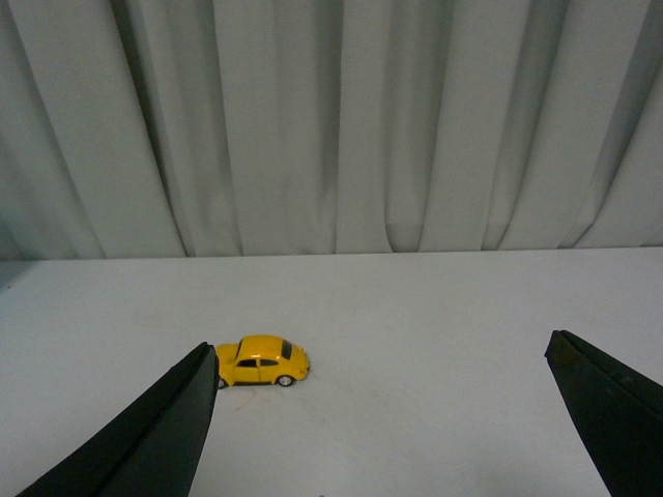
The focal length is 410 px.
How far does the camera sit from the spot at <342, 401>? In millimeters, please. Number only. 398
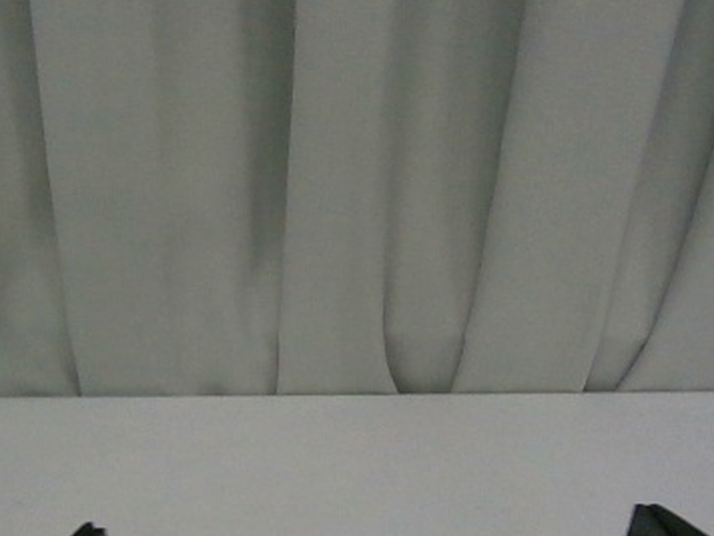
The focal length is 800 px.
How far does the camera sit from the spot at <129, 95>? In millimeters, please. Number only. 438
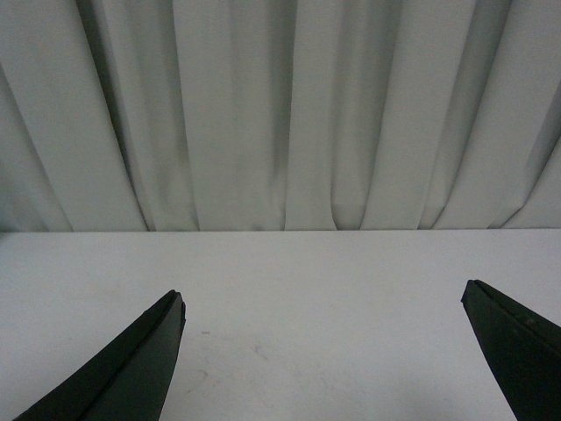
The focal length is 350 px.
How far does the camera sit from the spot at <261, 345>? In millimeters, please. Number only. 395
